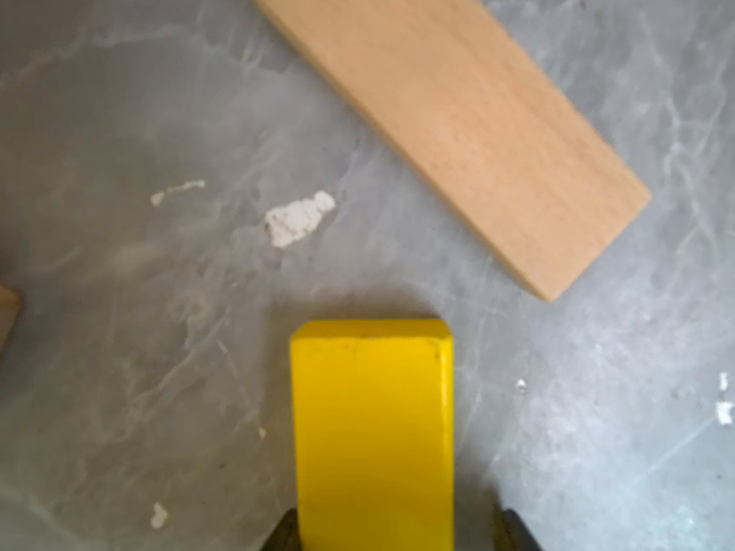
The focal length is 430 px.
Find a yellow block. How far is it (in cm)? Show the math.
Location: (370, 369)
Edges: (299, 504), (452, 503)
Apparent size = √((452 - 299)² + (504 - 503)²) = 153 px
Actual size ≈ 2.8 cm
Depth = focal length × actual size / apparent size = 430 × 2.8 / 153 = 7.9 cm
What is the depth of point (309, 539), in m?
0.081
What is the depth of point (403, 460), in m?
0.078
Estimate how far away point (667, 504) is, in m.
0.095
